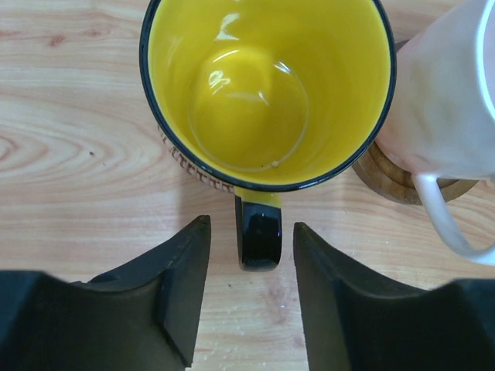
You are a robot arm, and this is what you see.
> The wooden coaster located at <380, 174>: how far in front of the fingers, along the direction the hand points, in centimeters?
5
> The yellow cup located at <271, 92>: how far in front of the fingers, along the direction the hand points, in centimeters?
8
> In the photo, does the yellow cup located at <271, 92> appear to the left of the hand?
nope
